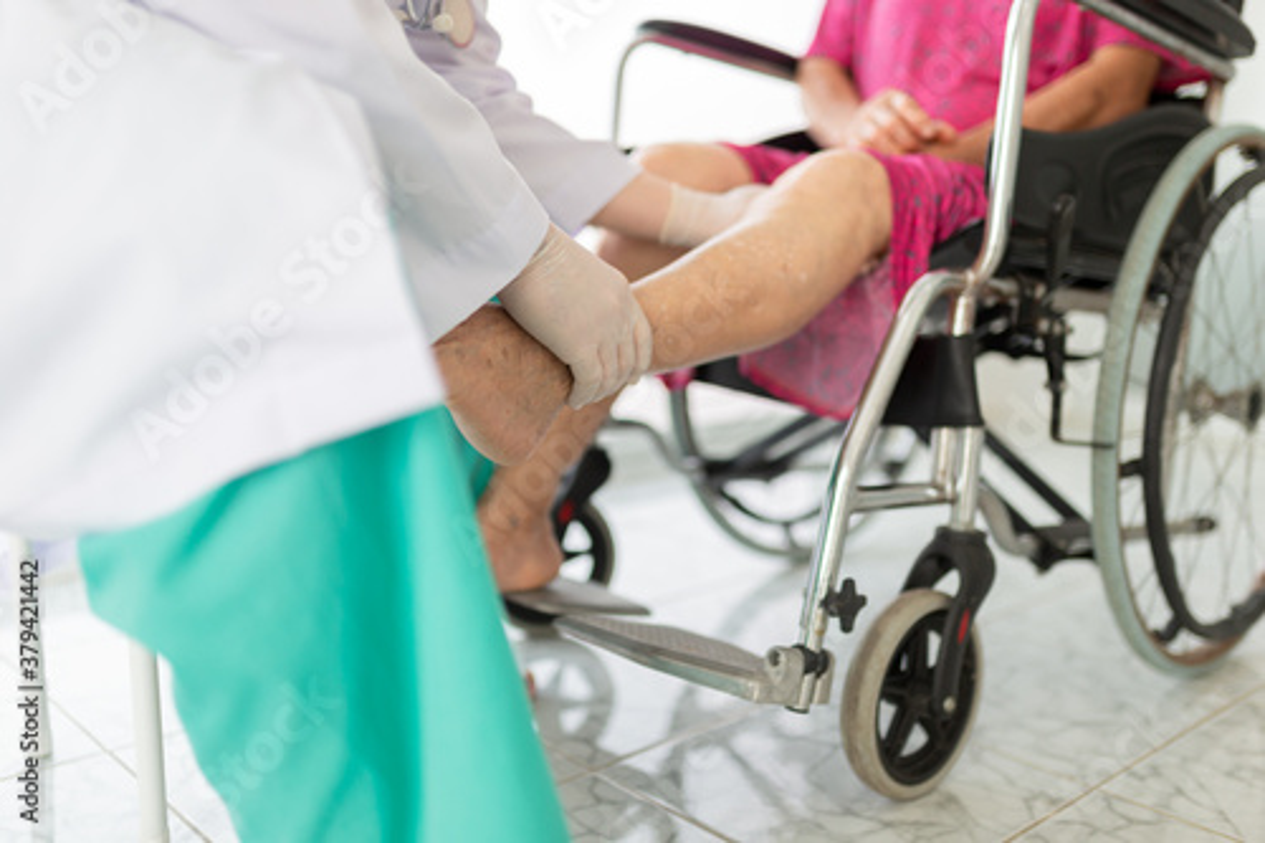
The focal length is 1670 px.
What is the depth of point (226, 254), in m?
0.97
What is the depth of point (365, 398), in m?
0.96
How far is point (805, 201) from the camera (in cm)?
153.2
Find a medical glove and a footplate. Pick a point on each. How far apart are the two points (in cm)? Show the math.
Medical glove: pixel (583, 317), depth ≈ 117.5 cm
Footplate: pixel (704, 659), depth ≈ 151.5 cm
Difference in the image plane ≈ 30.5 cm
Depth difference = 151.5 - 117.5 = 34.0 cm
Straight-line distance = √(difference in the image plane² + depth difference²) = √(30.5² + 34.0²) = 45.7 cm
